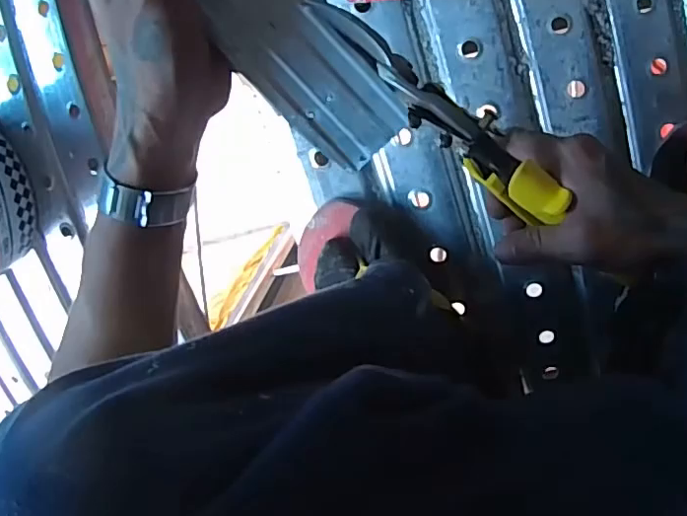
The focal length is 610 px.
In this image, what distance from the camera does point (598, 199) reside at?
0.29 meters

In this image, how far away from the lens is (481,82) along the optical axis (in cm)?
42.5

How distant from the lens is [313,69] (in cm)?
28.1

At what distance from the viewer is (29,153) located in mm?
528

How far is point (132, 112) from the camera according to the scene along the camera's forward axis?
0.831 ft

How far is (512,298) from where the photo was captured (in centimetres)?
50.0

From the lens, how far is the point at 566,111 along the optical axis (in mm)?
424

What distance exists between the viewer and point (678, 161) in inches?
15.94
